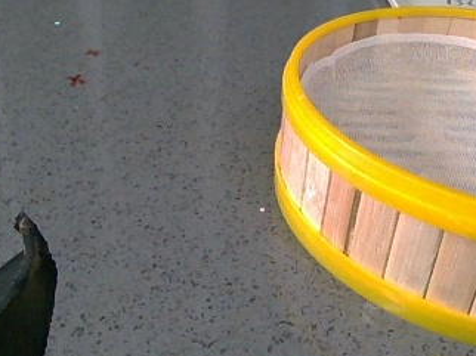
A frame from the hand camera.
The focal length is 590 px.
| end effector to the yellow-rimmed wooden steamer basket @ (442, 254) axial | 93 mm |
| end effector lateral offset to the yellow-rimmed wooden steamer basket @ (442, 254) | Right 67 mm |
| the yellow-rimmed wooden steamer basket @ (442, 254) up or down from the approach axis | Down |
